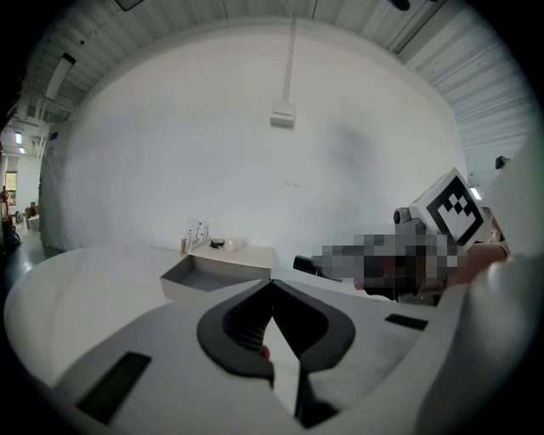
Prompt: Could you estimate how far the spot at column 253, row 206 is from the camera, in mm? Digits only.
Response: 450

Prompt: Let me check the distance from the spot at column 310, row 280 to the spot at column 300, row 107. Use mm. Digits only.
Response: 662

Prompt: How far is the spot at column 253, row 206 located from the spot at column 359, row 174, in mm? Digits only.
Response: 434

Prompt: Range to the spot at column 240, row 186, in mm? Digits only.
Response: 444

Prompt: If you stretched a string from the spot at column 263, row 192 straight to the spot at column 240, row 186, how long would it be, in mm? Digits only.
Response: 85

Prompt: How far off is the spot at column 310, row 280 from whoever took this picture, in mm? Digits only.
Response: 408

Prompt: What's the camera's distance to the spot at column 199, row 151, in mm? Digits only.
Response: 429

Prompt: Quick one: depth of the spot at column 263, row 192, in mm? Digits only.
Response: 446

